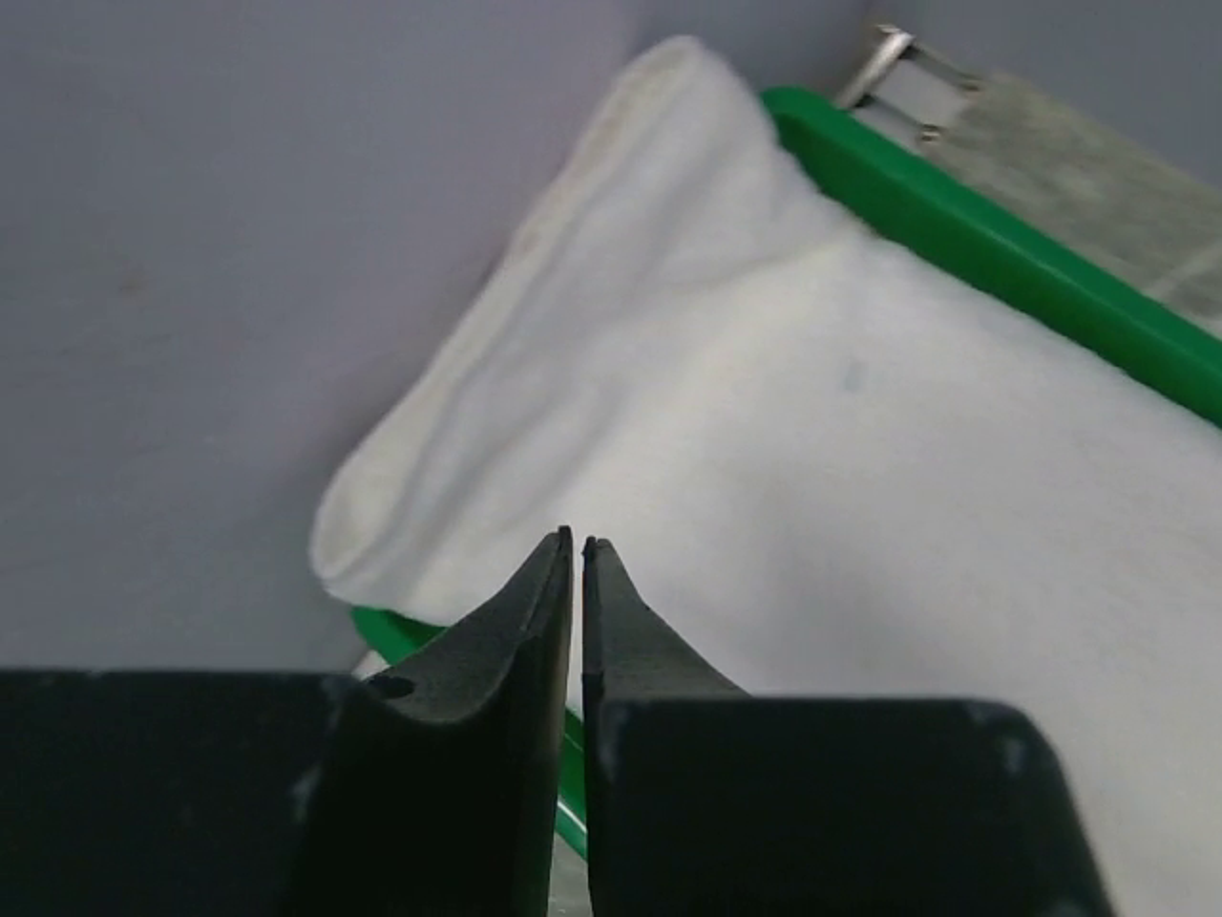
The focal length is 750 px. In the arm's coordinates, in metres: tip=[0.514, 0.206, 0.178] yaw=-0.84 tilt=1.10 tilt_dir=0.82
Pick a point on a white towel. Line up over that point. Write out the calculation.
White towel: at (854, 472)
Spot straight below the gripper: (646, 583)
Offset right in the picture ≈ 0.068 m
Offset up in the picture ≈ 0.036 m
Picture right, in the arm's axes = (cos(yaw), sin(yaw)) = (cos(-0.84), sin(-0.84)) = (0.667, -0.745)
Picture up, in the arm's axes = (-sin(yaw), cos(yaw)) = (0.745, 0.667)
Move = offset right × picture right + offset up × picture up = 0.068 × (0.667, -0.745) + 0.036 × (0.745, 0.667) = (0.072, -0.027) m
New position = tip + move = (0.514, 0.206) + (0.072, -0.027) = (0.586, 0.179) m
Distance to move = √(0.072² + (-0.027)²) = 0.077 m
Lined up before the move (within 0.02 m)? 0.077 ≥ 0.02, so no
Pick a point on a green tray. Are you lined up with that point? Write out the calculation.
Green tray: at (892, 190)
Spot straight below the gripper: (646, 583)
Offset right in the picture ≈ 0.085 m
Offset up in the picture ≈ 0.134 m
Picture right, in the arm's axes = (cos(yaw), sin(yaw)) = (cos(-0.84), sin(-0.84)) = (0.667, -0.745)
Picture up, in the arm's axes = (-sin(yaw), cos(yaw)) = (0.745, 0.667)
Move = offset right × picture right + offset up × picture up = 0.085 × (0.667, -0.745) + 0.134 × (0.745, 0.667) = (0.157, 0.026) m
New position = tip + move = (0.514, 0.206) + (0.157, 0.026) = (0.671, 0.232) m
Distance to move = √(0.157² + 0.026²) = 0.159 m
Lined up (within 0.02 m)? 0.159 ≥ 0.02, so no
